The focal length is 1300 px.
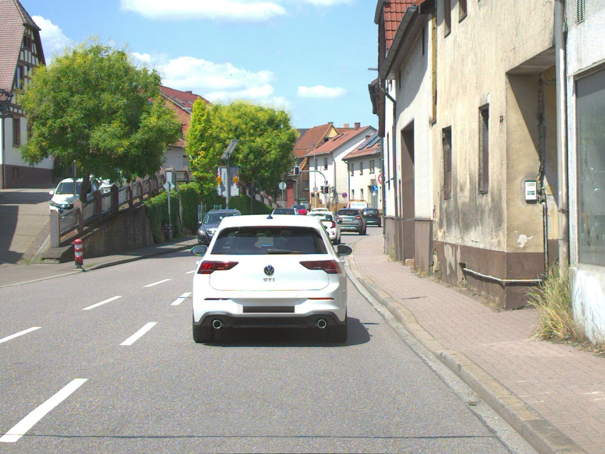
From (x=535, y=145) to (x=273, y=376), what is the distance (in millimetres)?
6351

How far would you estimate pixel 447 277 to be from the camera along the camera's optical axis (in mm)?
24012

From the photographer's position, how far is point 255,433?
861cm

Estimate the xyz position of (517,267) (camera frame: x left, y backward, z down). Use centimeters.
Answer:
(-276, -1663, 52)

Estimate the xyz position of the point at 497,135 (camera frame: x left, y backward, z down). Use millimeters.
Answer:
(-2796, -18647, -1312)

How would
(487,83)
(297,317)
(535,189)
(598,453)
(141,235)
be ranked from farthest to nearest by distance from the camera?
(141,235), (487,83), (535,189), (297,317), (598,453)

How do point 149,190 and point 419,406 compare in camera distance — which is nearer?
point 419,406

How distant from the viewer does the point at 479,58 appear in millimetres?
19709

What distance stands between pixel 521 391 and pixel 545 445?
2.05 meters

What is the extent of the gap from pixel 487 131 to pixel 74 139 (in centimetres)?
2708

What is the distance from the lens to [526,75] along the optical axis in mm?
16599

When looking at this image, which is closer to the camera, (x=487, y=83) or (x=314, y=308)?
(x=314, y=308)

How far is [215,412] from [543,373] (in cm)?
291

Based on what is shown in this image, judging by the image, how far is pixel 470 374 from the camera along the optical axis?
11.4m

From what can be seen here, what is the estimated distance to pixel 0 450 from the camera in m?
8.00

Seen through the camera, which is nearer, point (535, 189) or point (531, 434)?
point (531, 434)

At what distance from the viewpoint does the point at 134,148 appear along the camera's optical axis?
4325 centimetres

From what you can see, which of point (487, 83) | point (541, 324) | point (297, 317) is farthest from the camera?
point (487, 83)

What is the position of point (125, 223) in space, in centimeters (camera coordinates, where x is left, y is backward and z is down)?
(642, -4685, -12)

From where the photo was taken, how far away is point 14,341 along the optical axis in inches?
583

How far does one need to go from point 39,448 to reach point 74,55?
36.7 metres

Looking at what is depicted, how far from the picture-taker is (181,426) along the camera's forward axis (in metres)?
8.93

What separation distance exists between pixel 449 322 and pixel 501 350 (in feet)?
11.0
